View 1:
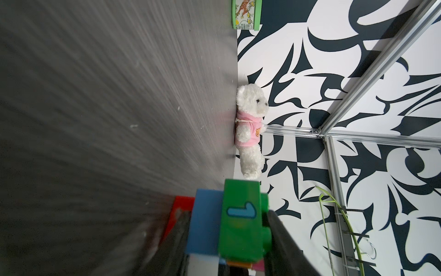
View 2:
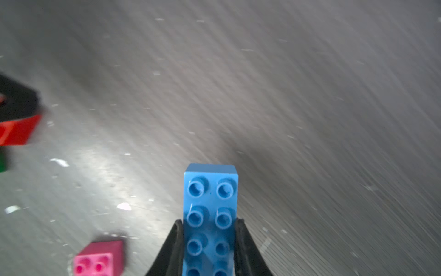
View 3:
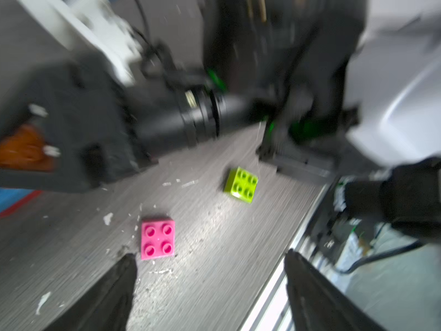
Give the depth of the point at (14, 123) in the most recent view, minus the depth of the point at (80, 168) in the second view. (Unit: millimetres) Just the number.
-60
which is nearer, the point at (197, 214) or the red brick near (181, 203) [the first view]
point at (197, 214)
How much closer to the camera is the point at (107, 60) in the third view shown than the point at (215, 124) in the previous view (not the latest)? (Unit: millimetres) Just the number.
66
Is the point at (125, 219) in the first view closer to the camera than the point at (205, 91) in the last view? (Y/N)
Y
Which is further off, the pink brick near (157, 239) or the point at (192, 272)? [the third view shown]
point at (192, 272)
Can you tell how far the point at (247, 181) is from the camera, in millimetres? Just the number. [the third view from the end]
71
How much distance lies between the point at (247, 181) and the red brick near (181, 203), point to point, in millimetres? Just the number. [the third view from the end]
59
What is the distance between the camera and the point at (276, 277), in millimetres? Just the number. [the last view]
261
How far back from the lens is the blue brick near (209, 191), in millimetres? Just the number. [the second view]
78
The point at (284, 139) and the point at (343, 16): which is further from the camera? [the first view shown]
point at (284, 139)
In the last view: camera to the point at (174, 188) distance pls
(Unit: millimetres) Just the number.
211
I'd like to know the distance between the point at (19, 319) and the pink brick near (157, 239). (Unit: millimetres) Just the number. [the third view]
117
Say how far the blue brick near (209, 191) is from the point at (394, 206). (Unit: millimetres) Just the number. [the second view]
229
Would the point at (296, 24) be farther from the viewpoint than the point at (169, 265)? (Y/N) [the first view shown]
Y
